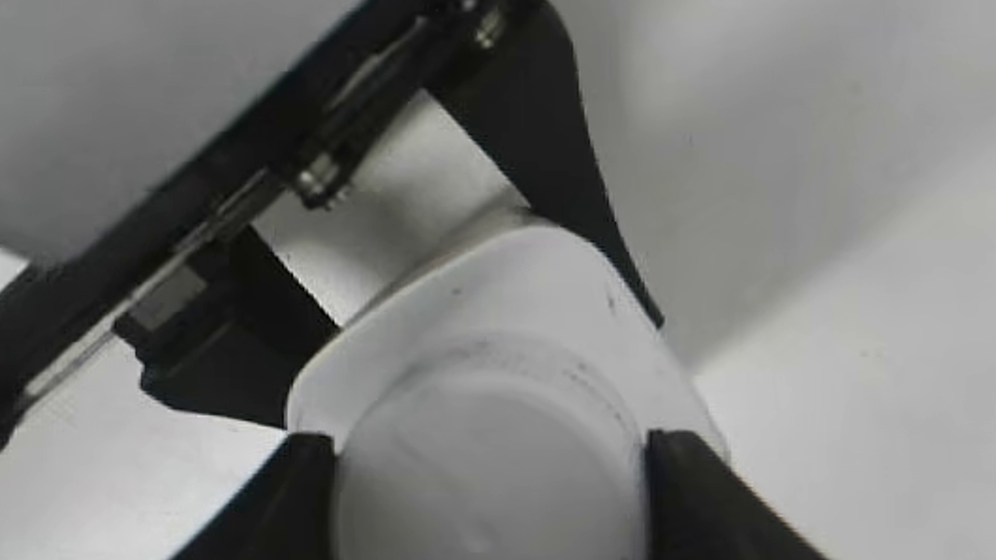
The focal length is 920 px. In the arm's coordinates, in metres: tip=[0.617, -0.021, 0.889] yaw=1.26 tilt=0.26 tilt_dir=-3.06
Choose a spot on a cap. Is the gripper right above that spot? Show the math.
Cap: pixel (483, 540)
Spot straight below the gripper: (493, 501)
Offset right in the image ≈ 0.001 m
Offset up in the image ≈ 0.003 m
Image right, in the arm's axes = (cos(yaw), sin(yaw)) = (cos(1.26), sin(1.26)) = (0.306, 0.952)
Image up, in the arm's axes = (-sin(yaw), cos(yaw)) = (-0.952, 0.306)
Move = offset right * image right + offset up * image up = 0.001 * (0.306, 0.952) + 0.003 * (-0.952, 0.306) = (-0.003, 0.002) m
Goal = tip + move = (0.617, -0.021) + (-0.003, 0.002) = (0.614, -0.019) m
Length of the move = sqrt((-0.003)^2 + 0.002^2) = 0.004 m
Lined up (within 0.02 m)? 0.004 < 0.02, so yes
